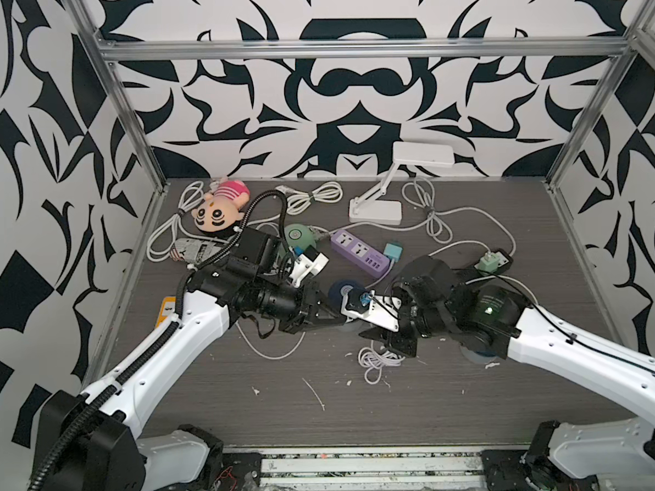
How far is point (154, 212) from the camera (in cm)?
120.3
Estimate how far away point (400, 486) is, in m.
0.744
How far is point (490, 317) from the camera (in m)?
0.527
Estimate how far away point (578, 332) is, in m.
0.492
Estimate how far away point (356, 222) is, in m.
1.103
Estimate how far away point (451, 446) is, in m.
0.783
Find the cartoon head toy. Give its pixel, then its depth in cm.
(225, 201), 106.8 cm
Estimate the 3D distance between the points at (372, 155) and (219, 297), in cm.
75.5
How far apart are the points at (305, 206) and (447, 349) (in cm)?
51.6
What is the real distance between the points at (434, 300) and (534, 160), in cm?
82.6
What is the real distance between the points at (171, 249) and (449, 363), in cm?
71.5
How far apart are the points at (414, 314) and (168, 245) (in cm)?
70.1
